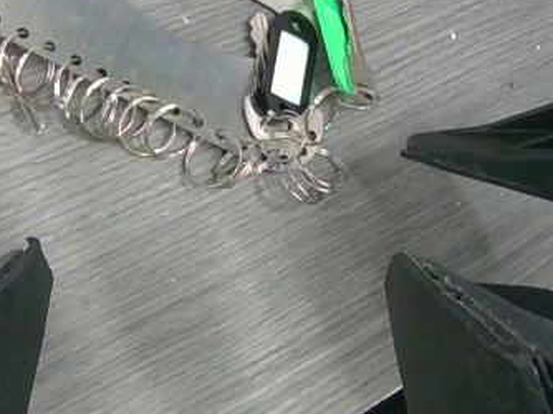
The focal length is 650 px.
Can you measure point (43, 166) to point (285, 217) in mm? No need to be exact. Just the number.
95
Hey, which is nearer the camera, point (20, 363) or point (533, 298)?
point (20, 363)
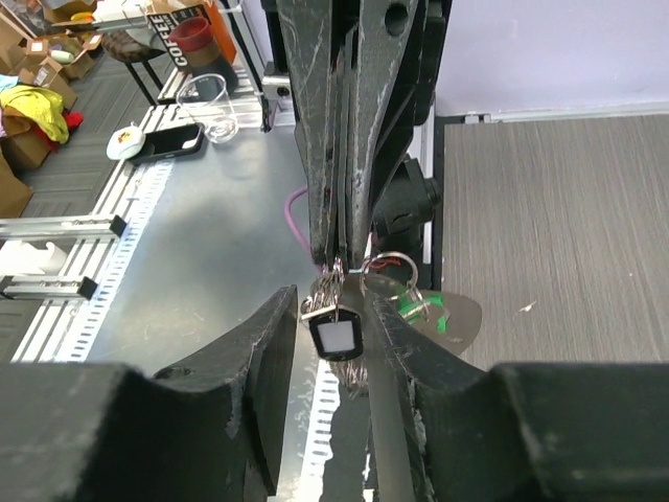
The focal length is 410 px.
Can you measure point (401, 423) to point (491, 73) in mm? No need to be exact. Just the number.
708
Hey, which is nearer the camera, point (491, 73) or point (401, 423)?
point (401, 423)
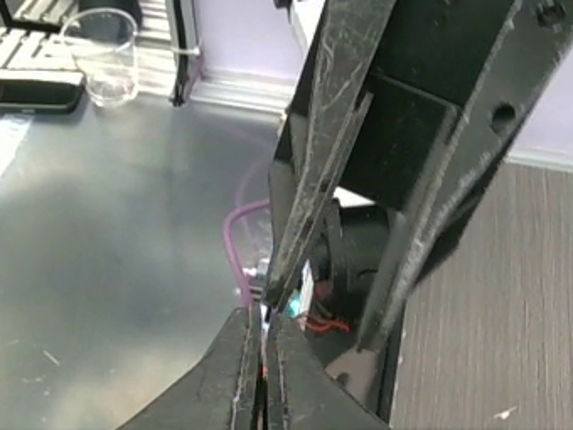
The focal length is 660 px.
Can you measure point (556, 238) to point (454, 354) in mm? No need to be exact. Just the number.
191
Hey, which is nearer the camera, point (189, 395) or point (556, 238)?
point (189, 395)
